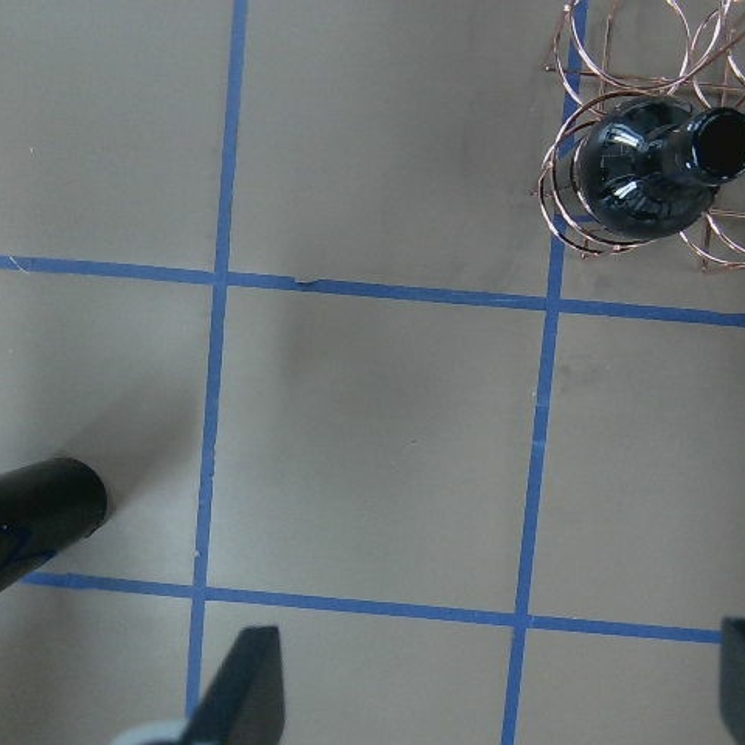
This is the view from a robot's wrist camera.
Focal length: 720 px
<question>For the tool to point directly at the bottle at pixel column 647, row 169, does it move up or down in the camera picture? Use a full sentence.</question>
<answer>Aiming the end effector at the bottle at pixel column 647, row 169 requires, in the camera image, a move up.</answer>
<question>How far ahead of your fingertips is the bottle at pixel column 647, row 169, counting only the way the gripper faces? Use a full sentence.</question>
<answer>Along where the gripper points, the separation between its tips and the bottle at pixel column 647, row 169 is 196 mm.</answer>
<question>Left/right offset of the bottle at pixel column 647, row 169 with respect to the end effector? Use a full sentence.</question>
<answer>Laterally, the bottle at pixel column 647, row 169 lies away from the gripper tips by 84 mm to the right.</answer>
